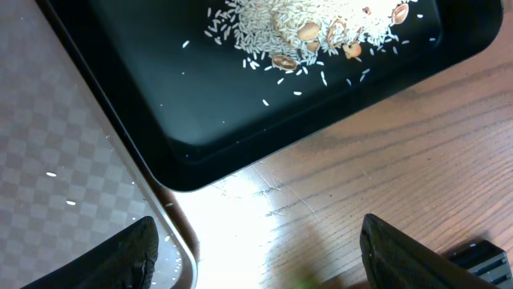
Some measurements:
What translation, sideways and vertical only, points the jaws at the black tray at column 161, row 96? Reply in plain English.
7.5 cm left and 1.9 cm up to line up with the black tray at column 161, row 96.

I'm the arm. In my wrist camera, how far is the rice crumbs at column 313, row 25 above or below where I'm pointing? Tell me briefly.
That's 7.1 cm up, gripper frame.

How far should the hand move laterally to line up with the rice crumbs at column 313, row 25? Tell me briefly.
Should be 4.5 cm right.

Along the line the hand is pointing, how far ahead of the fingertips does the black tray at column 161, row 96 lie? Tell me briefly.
Estimated 13.3 cm.

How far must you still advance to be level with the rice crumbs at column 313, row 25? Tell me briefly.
About 15.3 cm along the axis.

